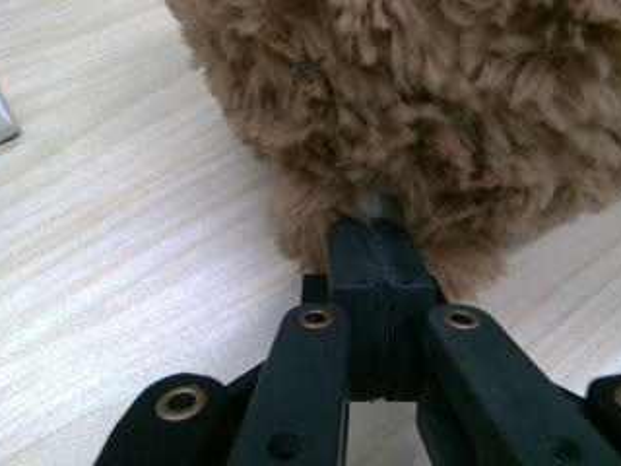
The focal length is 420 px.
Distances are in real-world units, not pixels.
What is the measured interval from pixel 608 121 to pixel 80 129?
15.5 cm

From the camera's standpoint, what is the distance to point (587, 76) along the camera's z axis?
2.63 inches

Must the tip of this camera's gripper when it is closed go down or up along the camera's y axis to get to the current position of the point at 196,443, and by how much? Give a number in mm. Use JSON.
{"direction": "down", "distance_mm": 18}

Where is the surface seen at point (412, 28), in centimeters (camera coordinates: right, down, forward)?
(1.7, -3.3, 6.8)

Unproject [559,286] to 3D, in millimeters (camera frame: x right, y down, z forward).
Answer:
(69, 15, 113)

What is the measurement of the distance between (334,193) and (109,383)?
0.072 metres

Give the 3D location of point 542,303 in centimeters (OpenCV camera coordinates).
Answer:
(6.3, 1.9, 11.1)

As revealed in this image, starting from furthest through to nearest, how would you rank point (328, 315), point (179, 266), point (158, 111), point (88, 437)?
1. point (158, 111)
2. point (179, 266)
3. point (88, 437)
4. point (328, 315)

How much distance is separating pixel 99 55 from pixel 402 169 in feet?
0.478

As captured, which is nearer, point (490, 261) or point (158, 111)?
point (490, 261)

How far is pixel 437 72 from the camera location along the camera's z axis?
0.074 meters

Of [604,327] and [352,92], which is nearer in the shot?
[352,92]

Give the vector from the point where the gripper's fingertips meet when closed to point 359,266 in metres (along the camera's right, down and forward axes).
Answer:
(-0.005, -0.001, -0.032)

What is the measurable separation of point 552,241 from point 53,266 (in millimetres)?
144

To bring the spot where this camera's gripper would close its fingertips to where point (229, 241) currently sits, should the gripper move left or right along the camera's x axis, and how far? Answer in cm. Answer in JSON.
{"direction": "left", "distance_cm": 3.8}

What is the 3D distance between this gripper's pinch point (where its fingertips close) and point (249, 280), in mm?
32

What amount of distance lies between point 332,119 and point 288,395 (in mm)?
51

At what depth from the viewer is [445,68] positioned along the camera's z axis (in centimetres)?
7.4

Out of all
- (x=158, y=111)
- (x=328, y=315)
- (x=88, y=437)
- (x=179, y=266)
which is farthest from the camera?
(x=158, y=111)

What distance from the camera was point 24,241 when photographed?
0.413 ft

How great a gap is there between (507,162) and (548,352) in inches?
2.22

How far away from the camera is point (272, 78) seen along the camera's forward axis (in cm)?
8.1

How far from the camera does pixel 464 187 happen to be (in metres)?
0.083

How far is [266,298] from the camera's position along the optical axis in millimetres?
114

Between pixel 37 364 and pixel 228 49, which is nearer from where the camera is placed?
pixel 228 49

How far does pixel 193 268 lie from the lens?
0.120 meters

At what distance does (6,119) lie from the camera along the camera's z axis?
0.473 feet
